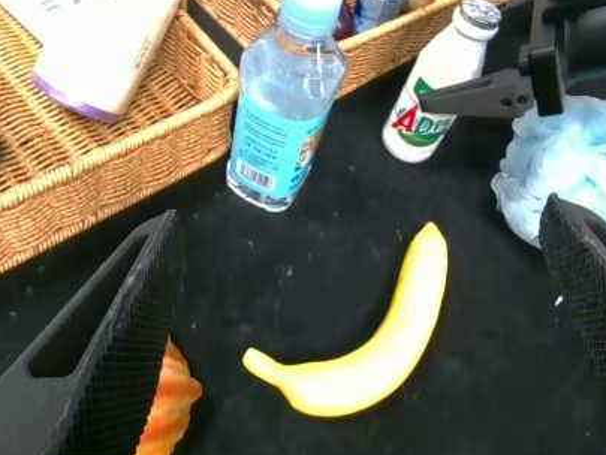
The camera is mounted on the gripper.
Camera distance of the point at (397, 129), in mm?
About 418 mm.
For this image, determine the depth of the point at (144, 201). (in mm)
About 364 mm.
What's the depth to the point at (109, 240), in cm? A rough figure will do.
About 34 cm.
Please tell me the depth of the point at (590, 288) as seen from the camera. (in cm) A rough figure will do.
About 10 cm.
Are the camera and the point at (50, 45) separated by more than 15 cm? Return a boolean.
True
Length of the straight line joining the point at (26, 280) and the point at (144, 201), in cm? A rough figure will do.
About 9 cm.
